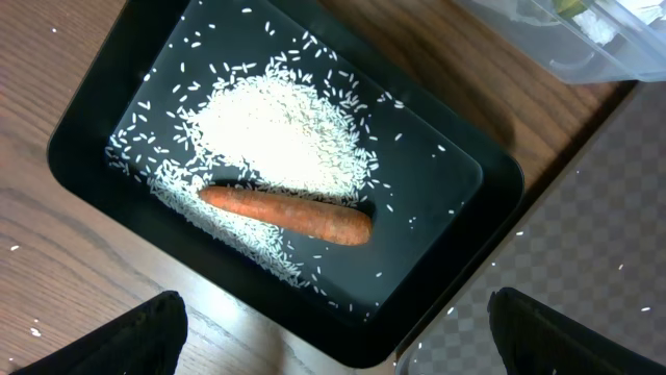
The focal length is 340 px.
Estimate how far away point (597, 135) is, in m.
0.251
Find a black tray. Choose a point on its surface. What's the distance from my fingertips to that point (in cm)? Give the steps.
Where the fingertips would meet: at (332, 307), depth ≈ 9.5 cm
Black tray: at (427, 254), depth ≈ 26.8 cm
Forward = object depth − fingertip depth = 26.8 − 9.5 = 17.3 cm
Right of the fingertips ≈ 7.3 cm
Down from the fingertips ≈ 1.9 cm
Total distance = √(forward² + right² + down²) = √(17.3² + 7.3² + 1.9²) = 18.9 cm
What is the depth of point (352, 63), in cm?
24.0
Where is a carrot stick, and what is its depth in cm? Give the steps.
Position in the image: (334, 223)
Opposite edges: (202, 190), (371, 233)
Apparent size = √((371 − 202)² + (233 − 190)²) = 174 px
Actual size ≈ 12.8 cm
Depth = focal length × actual size / apparent size = 340 × 12.8 / 174 = 25.0 cm
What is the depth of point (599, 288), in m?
0.275
